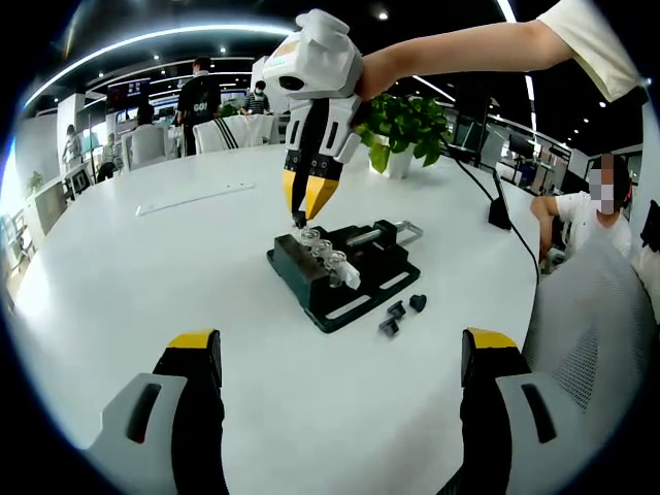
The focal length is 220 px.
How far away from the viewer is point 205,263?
235mm

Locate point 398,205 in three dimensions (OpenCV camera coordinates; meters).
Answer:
(0.132, -0.081, 0.459)

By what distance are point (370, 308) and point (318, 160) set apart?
0.154 metres

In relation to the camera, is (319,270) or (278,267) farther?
(278,267)

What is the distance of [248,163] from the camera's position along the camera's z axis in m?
0.648

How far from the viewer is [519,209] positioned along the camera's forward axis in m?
0.627

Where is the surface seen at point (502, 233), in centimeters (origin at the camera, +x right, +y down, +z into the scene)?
(40.4, -2.2, 42.3)

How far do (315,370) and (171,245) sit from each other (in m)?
0.268

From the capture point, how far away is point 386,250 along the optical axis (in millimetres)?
265

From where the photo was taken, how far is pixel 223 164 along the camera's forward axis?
25.00 inches

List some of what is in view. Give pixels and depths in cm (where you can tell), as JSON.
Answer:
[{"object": "vise", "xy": [371, 261], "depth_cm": 24.7}, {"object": "round white table", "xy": [125, 299]}]

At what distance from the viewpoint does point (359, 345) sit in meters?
0.172

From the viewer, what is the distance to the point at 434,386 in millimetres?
137

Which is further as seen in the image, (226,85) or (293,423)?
(226,85)

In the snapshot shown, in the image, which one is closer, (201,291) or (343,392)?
(343,392)

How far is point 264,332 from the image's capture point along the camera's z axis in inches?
6.74

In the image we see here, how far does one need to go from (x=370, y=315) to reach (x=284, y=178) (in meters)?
0.166

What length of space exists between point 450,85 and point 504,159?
188.3 cm
